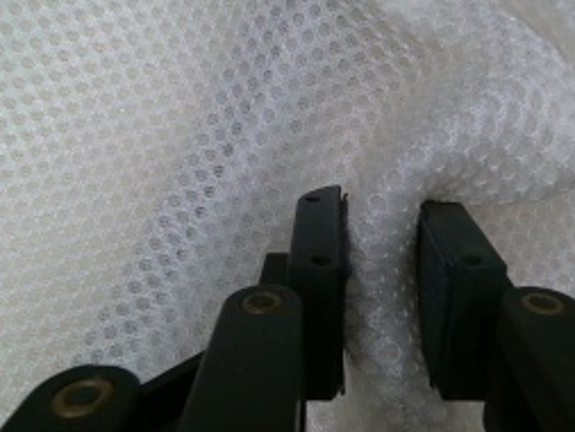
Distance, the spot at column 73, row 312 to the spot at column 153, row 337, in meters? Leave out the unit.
0.023
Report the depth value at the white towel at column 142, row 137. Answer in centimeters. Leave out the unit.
13.0
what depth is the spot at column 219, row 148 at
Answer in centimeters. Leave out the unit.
12.5
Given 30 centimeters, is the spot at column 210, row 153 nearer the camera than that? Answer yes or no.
yes
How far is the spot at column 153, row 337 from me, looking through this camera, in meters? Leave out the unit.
0.119
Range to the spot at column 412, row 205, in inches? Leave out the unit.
3.8
